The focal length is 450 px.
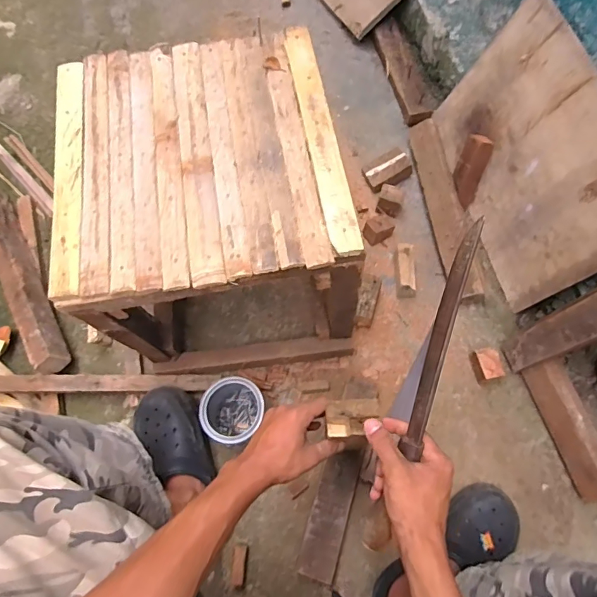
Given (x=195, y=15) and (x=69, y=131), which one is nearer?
(x=69, y=131)

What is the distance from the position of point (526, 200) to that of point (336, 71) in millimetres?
590

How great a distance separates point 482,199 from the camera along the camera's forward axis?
3.170 ft

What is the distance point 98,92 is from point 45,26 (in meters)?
0.92

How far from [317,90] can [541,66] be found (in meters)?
0.48

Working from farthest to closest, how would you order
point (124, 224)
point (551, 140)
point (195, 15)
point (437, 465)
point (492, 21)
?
point (195, 15), point (492, 21), point (551, 140), point (124, 224), point (437, 465)

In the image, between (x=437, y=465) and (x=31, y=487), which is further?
(x=437, y=465)

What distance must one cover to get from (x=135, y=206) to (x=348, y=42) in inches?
34.99

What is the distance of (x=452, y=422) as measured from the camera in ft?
2.77

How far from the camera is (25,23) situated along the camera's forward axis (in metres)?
1.29

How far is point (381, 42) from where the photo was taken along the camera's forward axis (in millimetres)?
1134

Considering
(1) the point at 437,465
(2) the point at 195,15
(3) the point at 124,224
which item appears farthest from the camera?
(2) the point at 195,15

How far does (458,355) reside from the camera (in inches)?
34.68

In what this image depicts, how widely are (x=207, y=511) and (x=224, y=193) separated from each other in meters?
0.36

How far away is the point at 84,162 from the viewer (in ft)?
1.98

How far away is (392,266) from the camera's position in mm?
965

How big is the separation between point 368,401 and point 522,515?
50.1 centimetres

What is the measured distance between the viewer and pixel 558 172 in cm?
81.8

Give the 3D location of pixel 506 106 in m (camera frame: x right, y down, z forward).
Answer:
(0.413, -0.380, 0.898)

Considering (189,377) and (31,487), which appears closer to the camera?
(31,487)

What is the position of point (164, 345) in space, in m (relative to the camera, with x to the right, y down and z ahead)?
(-0.243, 0.086, 0.823)

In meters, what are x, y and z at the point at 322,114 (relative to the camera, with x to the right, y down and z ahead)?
(0.032, -0.244, 0.602)

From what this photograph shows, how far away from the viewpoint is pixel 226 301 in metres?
0.94
